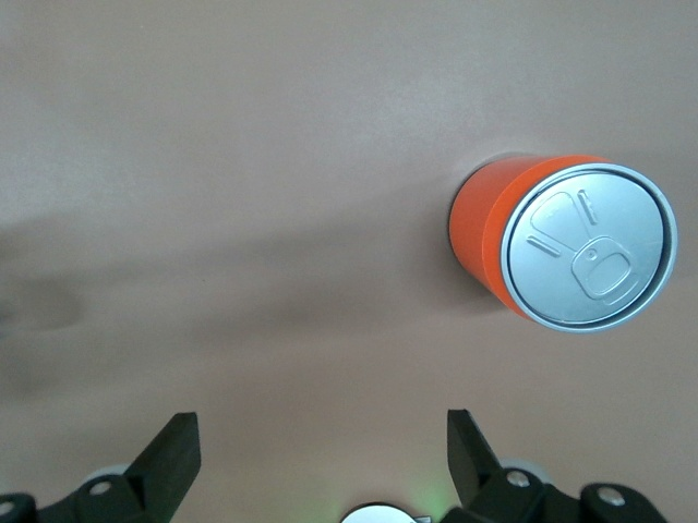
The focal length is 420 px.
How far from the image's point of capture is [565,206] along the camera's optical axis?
1.275ft

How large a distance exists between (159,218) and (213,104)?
180 mm

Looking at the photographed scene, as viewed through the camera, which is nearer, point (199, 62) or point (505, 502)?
point (505, 502)

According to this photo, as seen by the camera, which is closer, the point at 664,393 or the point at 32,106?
the point at 32,106

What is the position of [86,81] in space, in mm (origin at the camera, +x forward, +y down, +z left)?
(565, -246, 358)

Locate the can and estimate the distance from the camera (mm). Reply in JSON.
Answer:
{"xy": [561, 244], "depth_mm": 396}

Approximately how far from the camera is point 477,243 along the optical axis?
45.6cm

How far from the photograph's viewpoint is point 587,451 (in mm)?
677

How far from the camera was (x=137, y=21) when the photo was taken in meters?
0.546

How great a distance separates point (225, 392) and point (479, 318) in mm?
413

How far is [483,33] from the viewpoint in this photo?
0.540 m

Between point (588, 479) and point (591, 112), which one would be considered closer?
point (591, 112)

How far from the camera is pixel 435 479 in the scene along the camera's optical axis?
69.9cm

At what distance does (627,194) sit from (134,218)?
61.0cm

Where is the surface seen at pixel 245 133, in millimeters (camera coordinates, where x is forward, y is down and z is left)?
(576, -178, 145)

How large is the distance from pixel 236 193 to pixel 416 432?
464 mm

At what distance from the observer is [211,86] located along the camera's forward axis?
1.847 ft

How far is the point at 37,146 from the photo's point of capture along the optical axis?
1.924 ft
